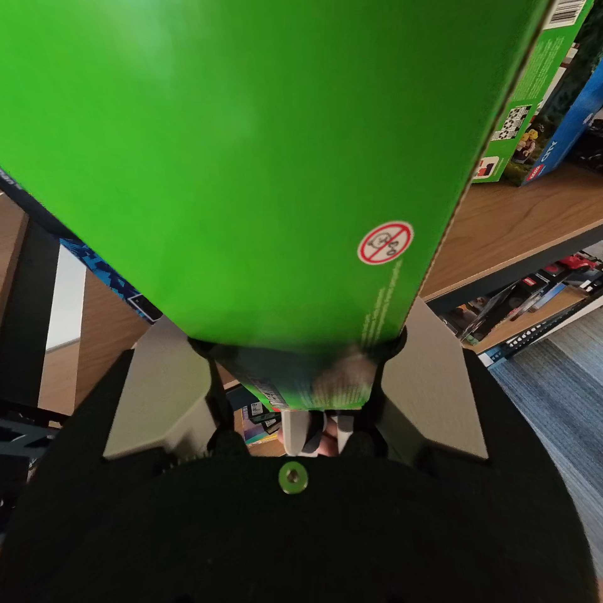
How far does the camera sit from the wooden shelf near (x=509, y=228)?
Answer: 0.301m
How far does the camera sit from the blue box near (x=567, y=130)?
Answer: 0.303m
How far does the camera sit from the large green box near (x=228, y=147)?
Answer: 0.042m
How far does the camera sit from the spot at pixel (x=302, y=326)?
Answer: 0.084m
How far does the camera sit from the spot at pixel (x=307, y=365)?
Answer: 0.108m
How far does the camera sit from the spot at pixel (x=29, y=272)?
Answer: 0.339m
